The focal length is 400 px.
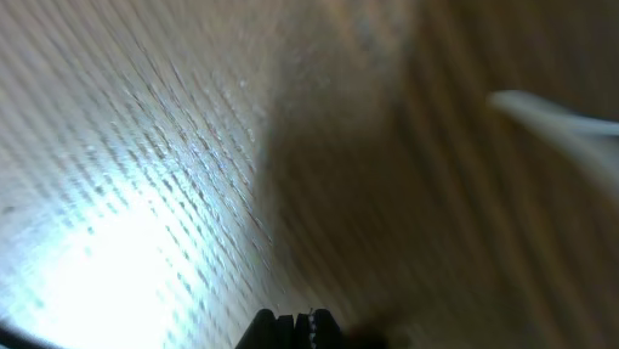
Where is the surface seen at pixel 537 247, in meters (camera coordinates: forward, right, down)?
(0.113, 0.064, 0.021)

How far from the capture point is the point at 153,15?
0.309 ft

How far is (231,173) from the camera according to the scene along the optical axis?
0.103 metres

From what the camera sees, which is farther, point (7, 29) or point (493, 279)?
point (493, 279)

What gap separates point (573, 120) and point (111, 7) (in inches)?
4.73

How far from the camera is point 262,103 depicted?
0.100 m

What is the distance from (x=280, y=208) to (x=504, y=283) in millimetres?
68

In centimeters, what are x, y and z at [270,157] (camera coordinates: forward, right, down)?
(10.3, -1.0, -0.4)

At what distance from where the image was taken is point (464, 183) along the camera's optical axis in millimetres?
107

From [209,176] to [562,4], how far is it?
9.8 cm

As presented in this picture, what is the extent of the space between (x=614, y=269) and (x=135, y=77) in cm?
14.3

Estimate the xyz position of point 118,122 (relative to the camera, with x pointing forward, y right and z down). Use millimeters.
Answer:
(98, -48, -13)

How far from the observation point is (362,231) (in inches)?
4.25

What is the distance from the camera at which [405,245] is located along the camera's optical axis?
110mm

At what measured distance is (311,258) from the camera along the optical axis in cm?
10.9

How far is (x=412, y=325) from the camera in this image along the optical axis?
11.5 cm

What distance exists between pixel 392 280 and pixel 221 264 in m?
0.048

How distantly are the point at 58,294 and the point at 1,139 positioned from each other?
0.146 ft

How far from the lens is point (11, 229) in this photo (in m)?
0.102
